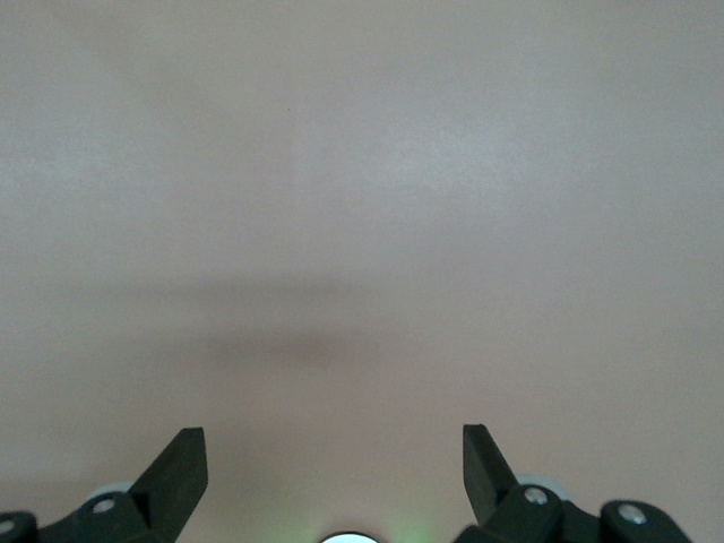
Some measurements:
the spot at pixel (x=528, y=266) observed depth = 25 inches.
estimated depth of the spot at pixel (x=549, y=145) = 24 inches.
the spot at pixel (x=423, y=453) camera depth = 27 inches.
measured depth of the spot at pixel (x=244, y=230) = 25 inches.
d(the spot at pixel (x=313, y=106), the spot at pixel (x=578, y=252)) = 17 inches.
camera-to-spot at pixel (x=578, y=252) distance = 25 inches.
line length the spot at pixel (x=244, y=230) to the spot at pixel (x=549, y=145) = 18 inches.
